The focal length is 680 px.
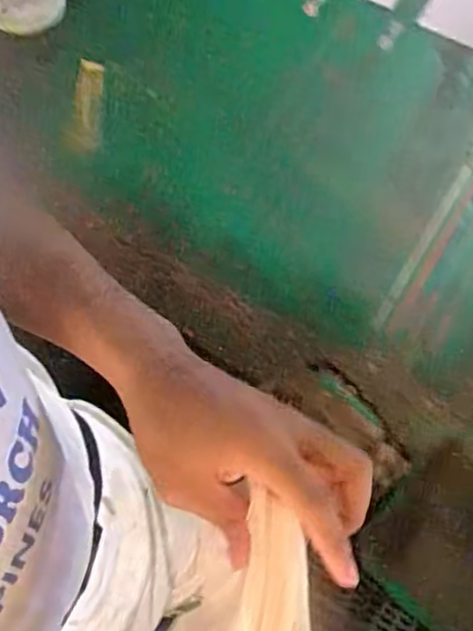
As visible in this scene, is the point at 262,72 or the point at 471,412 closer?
the point at 471,412

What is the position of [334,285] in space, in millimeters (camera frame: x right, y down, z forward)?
(102, -29, 712)

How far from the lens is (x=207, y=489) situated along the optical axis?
14.57 inches

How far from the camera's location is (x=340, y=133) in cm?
81.8

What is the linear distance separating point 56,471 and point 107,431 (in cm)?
22.9

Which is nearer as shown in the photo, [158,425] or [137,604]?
[158,425]

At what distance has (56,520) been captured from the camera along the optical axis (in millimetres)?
417

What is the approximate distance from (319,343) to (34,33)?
0.474 metres

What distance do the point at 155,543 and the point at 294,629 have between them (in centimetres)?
32.3

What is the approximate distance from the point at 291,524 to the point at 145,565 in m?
0.320

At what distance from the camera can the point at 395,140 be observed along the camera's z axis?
80.2 cm

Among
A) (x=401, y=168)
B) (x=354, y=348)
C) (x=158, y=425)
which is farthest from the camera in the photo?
(x=401, y=168)

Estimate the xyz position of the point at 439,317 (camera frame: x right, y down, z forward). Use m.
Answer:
(0.212, 0.004, 0.706)

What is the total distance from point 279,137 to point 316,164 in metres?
0.056

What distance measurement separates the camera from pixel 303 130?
0.829 m

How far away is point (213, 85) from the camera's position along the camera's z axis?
2.776 feet

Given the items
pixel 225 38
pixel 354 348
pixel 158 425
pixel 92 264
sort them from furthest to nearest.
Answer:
pixel 225 38
pixel 354 348
pixel 92 264
pixel 158 425

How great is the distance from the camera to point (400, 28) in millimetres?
852

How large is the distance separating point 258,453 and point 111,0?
27.28 inches

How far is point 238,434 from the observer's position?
358mm

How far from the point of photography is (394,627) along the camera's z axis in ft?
4.654

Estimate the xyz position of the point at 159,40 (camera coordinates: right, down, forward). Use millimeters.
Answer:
(-90, -323, 859)
